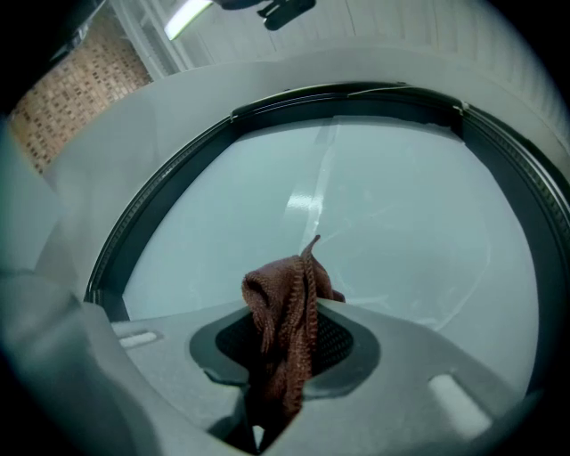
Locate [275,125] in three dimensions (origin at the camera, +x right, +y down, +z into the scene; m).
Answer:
(-0.042, -0.409, 0.465)

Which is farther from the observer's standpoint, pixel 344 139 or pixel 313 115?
pixel 313 115

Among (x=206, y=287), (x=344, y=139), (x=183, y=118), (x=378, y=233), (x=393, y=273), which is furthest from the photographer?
(x=183, y=118)

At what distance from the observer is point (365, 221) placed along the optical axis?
14.2 cm

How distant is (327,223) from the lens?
0.155 m

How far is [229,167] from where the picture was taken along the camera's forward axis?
1.090 feet

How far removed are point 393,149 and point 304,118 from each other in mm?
353

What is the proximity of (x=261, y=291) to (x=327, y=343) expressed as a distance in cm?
5.4

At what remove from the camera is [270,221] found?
181 millimetres

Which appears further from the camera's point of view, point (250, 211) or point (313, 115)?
point (313, 115)

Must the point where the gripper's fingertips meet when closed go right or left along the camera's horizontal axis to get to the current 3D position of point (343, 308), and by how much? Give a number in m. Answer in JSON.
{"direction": "right", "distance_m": 0.044}

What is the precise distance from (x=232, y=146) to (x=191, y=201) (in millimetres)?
301

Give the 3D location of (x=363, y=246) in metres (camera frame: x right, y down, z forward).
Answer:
(0.080, 0.020, 0.127)

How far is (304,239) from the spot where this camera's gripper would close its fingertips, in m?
0.066

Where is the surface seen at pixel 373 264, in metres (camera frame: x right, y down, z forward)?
(0.084, 0.037, 0.114)

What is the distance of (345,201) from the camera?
16.5 centimetres

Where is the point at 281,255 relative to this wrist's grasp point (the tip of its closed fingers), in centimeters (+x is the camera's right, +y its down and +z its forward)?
(0.2, -2.2, 4.2)

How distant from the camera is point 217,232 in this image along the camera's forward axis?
0.199 metres

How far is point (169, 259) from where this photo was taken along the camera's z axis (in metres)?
0.200

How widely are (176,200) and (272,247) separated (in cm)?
37.2

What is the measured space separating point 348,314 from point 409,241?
0.364 ft

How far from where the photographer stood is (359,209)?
15.2cm

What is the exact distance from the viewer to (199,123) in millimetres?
411

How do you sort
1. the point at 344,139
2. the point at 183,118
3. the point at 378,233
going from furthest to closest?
the point at 183,118, the point at 344,139, the point at 378,233

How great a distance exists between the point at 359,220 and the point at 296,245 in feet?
0.259

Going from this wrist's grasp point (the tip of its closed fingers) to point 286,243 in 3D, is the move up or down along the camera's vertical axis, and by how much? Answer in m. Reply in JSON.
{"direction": "up", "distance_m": 0.034}

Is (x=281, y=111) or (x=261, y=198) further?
(x=281, y=111)
